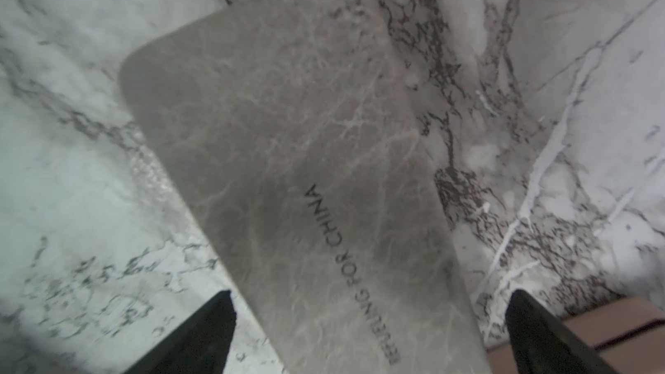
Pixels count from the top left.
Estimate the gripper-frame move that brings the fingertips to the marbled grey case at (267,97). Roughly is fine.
left: 24 millimetres, then up: 68 millimetres, then forward: 4 millimetres
